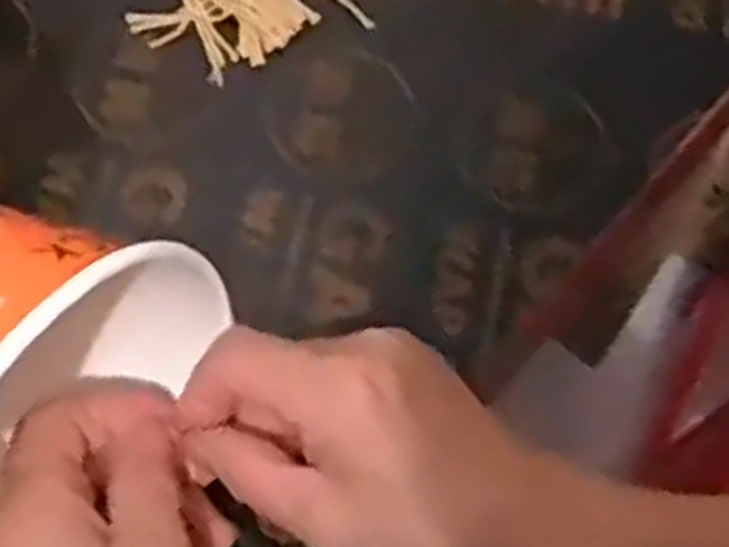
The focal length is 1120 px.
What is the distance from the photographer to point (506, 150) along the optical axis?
1.543 ft

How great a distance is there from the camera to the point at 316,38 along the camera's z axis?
488 mm

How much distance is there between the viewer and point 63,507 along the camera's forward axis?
1.066 ft

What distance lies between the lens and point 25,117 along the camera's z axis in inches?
18.60

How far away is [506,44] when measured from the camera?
19.23 inches

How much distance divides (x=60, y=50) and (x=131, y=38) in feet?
0.102

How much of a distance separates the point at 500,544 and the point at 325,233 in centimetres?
15.7

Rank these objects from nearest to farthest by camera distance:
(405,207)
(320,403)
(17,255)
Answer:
(17,255)
(320,403)
(405,207)

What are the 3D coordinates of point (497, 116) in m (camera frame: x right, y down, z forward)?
(0.057, -0.067, 0.477)

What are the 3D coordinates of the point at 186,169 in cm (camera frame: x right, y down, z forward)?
(-7.4, -4.3, 46.7)

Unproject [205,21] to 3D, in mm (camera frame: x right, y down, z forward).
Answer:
(-69, -109, 489)

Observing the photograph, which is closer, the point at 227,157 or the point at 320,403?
the point at 320,403

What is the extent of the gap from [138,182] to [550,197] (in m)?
0.171

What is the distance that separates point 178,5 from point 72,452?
0.225m

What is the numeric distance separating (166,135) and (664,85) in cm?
21.5

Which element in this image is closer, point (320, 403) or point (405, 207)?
point (320, 403)

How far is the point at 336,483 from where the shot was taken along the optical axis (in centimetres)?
34.9

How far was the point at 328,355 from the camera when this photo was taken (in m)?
0.346

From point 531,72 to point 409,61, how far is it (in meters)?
0.053

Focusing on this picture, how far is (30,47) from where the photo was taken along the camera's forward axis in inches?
19.12

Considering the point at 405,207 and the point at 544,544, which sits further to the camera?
the point at 405,207

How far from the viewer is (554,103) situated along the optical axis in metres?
0.478

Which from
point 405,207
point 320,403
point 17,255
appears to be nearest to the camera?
point 17,255
